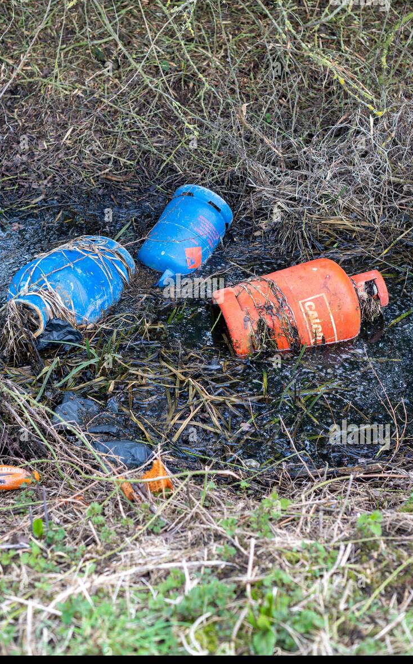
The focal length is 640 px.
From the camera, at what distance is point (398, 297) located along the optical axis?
3.74 metres

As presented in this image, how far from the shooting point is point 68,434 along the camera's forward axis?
283cm

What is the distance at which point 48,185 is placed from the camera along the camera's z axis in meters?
4.55

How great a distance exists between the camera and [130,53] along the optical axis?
15.9 ft

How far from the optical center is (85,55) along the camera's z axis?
16.1 feet

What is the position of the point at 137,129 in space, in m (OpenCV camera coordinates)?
(-0.51, -1.49, 4.70)

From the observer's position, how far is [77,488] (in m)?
2.42

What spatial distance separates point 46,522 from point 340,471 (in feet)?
4.06

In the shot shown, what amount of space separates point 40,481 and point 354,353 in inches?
68.5

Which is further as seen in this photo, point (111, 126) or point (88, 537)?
point (111, 126)

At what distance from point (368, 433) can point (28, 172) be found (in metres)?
3.06

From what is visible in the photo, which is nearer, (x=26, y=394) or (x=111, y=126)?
(x=26, y=394)

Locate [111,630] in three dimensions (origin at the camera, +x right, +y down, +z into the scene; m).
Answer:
(-0.26, 0.81, 1.77)

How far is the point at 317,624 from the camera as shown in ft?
5.66

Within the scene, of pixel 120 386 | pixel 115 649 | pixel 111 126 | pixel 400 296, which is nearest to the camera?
pixel 115 649

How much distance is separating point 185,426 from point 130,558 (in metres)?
0.98

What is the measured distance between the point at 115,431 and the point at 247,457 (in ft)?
1.98

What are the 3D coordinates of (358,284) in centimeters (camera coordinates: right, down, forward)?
(80, -25, 341)

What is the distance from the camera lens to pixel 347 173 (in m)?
4.22

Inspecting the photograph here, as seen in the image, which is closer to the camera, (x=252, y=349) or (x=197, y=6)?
(x=252, y=349)

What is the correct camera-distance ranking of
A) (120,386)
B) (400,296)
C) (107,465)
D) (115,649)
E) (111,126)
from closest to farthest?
(115,649) < (107,465) < (120,386) < (400,296) < (111,126)

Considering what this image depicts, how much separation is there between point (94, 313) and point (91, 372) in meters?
0.37

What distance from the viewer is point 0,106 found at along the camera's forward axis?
477 centimetres
